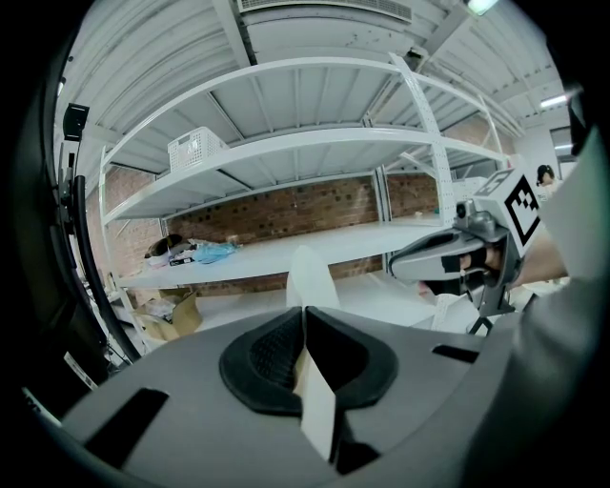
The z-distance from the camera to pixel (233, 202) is 43.3 inches.
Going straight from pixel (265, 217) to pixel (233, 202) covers 12.0 inches.
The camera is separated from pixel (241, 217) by 44.1 inches.
